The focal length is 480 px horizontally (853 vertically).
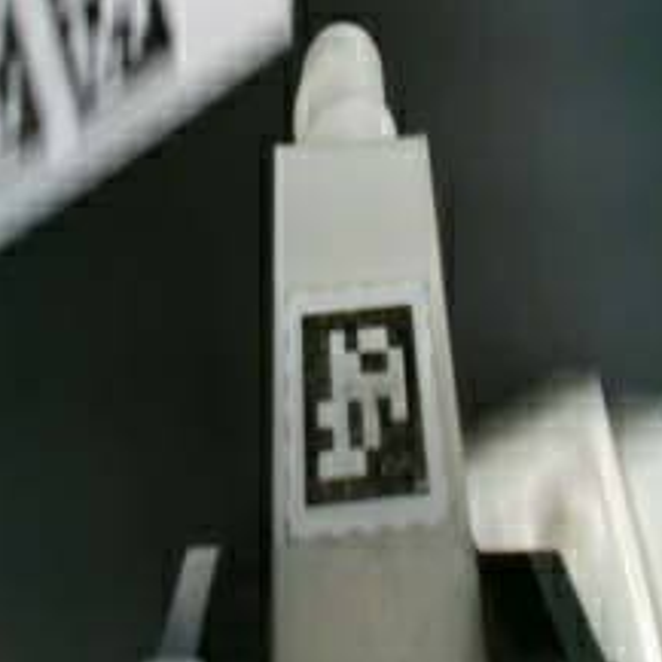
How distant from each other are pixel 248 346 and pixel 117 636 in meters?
0.088

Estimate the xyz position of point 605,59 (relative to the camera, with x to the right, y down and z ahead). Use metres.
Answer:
(0.122, -0.068, 0.213)

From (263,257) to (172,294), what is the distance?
0.132 feet

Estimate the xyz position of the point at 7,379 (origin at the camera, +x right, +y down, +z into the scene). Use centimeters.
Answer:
(-13.8, 1.2, 20.9)

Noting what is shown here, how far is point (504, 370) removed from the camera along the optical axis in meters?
0.209

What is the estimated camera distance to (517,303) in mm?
210

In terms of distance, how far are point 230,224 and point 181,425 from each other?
53 millimetres

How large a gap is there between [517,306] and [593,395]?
3.9 cm

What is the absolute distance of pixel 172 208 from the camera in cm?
21.0

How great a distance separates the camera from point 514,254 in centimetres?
21.0

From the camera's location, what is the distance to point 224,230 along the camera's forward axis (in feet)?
0.689

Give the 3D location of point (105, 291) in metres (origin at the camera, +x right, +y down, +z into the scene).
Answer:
(-0.097, -0.010, 0.209)

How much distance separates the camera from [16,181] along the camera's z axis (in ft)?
0.688

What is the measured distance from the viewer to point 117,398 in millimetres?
209

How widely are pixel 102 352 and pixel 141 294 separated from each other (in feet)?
0.072

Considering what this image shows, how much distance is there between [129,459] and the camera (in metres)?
0.209

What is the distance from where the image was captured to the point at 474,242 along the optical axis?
210mm

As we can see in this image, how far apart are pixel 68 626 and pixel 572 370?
0.736ft
